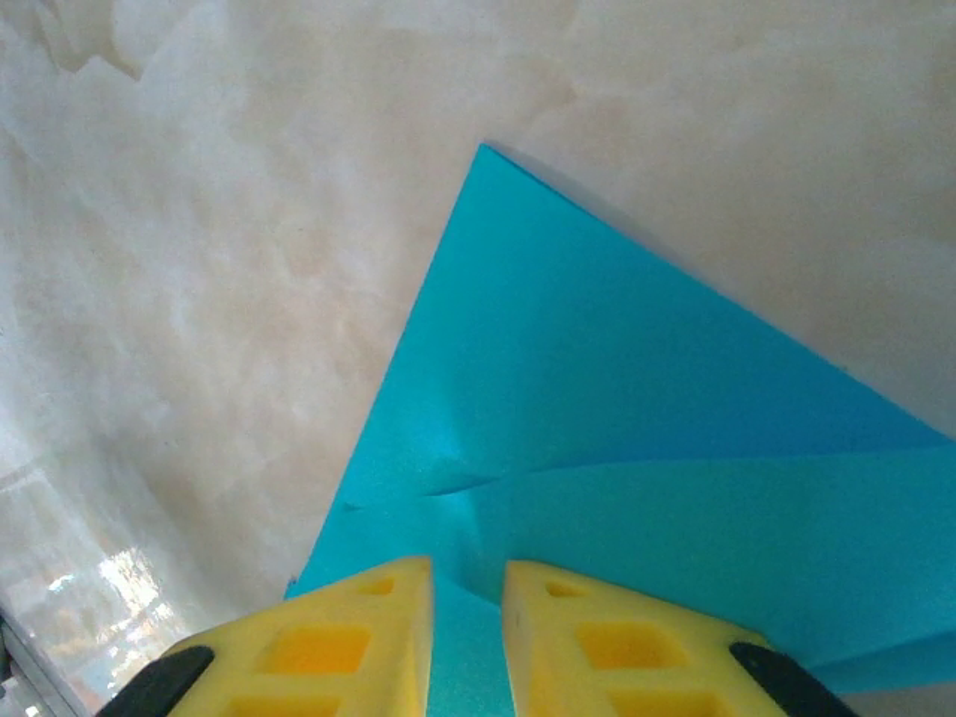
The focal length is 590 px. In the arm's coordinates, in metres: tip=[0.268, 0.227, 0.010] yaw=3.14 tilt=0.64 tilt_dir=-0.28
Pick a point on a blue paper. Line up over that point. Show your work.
Blue paper: at (589, 414)
Going straight down, the gripper lands at: (482, 586)
Gap right in the picture ≈ 0.017 m
Gap up in the picture ≈ 0.033 m
Picture right, in the arm's axes = (cos(yaw), sin(yaw)) = (cos(3.14), sin(3.14)) = (-1.000, 0.002)
Picture up, in the arm's axes = (-sin(yaw), cos(yaw)) = (-0.002, -1.000)
Move = gap right × picture right + gap up × picture up = 0.017 × (-1.000, 0.002) + 0.033 × (-0.002, -1.000) = (-0.017, -0.033) m
Goal = tip + move = (0.268, 0.227) + (-0.017, -0.033) = (0.251, 0.194) m
Distance to move = √((-0.017)² + (-0.033)²) = 0.037 m
Lined up before moving (within 0.02 m)? 0.037 ≥ 0.02, so no
